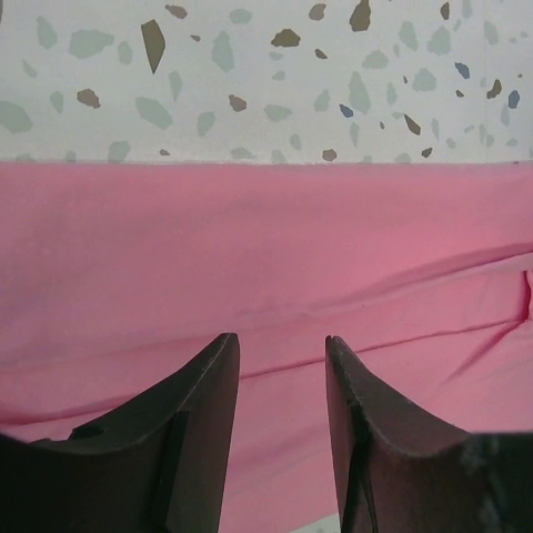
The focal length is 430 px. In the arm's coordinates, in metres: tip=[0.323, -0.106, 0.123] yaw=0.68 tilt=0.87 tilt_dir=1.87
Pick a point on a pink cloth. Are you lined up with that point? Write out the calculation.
Pink cloth: pixel (489, 285)
Spot straight below the gripper: (210, 302)
Gap right in the image ≈ 0.224 m
Gap up in the image ≈ 0.002 m
Image right, in the arm's axes = (cos(yaw), sin(yaw)) = (cos(0.68), sin(0.68)) = (0.778, 0.629)
Image up, in the arm's axes = (-sin(yaw), cos(yaw)) = (-0.629, 0.778)
Move = gap right × image right + gap up × image up = 0.224 × (0.778, 0.629) + 0.002 × (-0.629, 0.778) = (0.173, 0.142) m
Goal = tip + move = (0.323, -0.106) + (0.173, 0.142) = (0.496, 0.036) m
Distance to move = √(0.173² + 0.142²) = 0.224 m
Lined up (within 0.02 m)? 0.224 ≥ 0.02, so no
